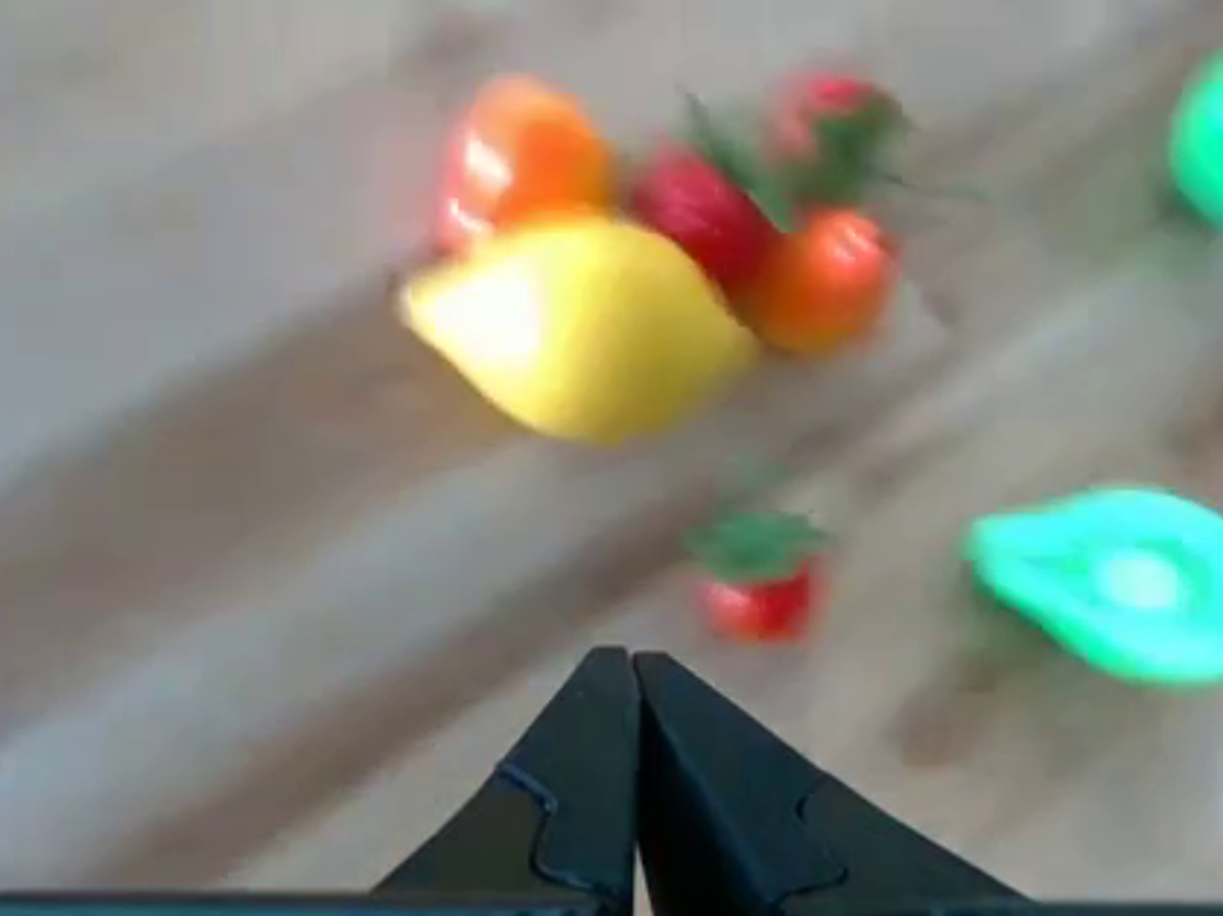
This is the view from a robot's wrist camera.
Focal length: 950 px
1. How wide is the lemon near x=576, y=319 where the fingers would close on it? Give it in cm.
4.5cm or so.
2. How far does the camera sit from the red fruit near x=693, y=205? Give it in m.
Close to 0.190m.
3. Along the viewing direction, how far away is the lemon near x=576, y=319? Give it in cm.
Roughly 17.1cm.
